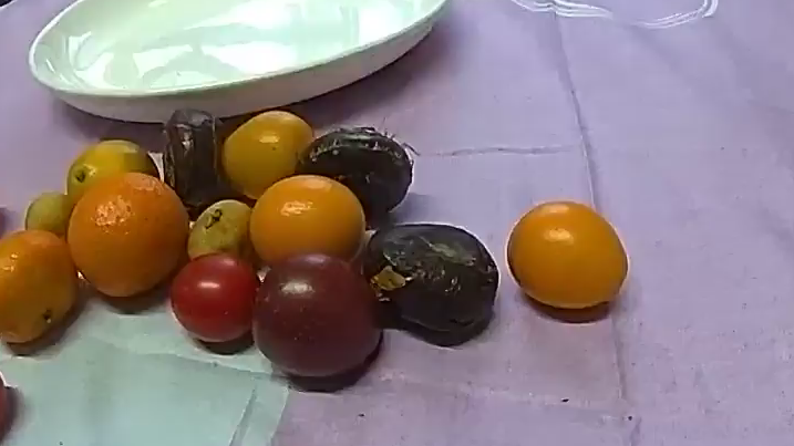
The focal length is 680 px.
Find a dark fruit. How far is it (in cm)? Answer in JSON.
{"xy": [318, 323], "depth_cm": 19.1}
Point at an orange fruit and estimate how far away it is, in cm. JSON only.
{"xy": [127, 224], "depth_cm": 21.9}
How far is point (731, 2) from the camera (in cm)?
39.5
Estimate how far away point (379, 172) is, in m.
0.24
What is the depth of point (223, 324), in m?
0.21
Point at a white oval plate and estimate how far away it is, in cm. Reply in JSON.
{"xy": [263, 23], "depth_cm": 40.2}
